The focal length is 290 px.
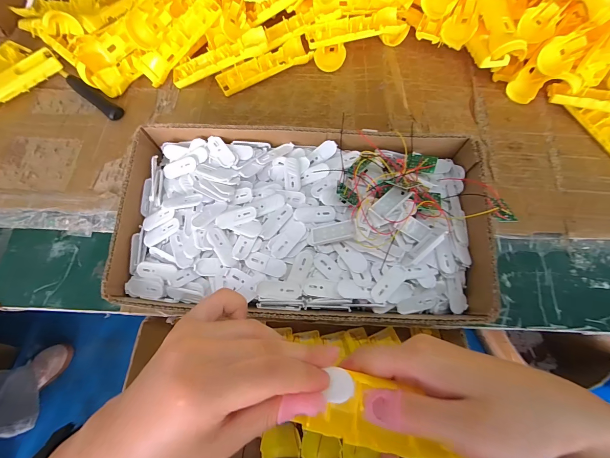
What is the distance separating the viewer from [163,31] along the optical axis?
1.549 feet

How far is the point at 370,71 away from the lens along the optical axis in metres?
0.488

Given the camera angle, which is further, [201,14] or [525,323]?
[201,14]

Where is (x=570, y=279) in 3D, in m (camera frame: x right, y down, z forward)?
(0.352, 0.067, 0.385)

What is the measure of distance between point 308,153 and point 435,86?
0.924 feet

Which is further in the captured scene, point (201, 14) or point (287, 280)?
point (201, 14)

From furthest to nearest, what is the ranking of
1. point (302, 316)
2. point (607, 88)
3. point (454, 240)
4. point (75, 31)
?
point (75, 31)
point (607, 88)
point (454, 240)
point (302, 316)

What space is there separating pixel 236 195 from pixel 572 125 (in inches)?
20.93

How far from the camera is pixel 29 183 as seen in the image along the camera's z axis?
435 millimetres

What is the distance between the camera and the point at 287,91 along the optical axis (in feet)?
1.555

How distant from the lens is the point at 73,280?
1.295ft

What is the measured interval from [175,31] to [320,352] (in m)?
0.543

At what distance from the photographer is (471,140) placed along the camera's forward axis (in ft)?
1.117

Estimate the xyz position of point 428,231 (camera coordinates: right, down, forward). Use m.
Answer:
(0.138, 0.002, 0.327)

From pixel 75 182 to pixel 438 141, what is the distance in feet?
1.674

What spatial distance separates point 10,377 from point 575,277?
146.4 centimetres

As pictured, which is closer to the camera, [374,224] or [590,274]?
[374,224]

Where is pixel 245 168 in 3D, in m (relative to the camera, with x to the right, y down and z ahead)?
(-0.075, -0.076, 0.364)

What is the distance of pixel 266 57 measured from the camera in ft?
1.603

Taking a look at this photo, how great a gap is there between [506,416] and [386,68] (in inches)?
19.90

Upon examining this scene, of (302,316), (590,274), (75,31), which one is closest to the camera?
(302,316)

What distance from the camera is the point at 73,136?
1.518ft

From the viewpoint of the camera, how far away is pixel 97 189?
1.383ft
